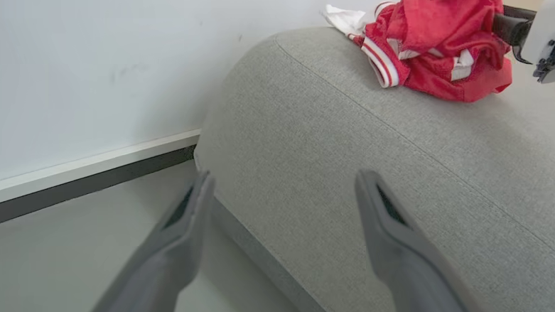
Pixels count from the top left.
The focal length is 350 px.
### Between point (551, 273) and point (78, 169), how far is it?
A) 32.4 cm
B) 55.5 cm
B

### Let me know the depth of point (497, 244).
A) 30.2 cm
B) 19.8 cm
A

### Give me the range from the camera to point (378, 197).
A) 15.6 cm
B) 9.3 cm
B

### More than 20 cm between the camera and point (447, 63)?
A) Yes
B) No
A

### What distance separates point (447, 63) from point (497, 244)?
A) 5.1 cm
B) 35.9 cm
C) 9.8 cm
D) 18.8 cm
D

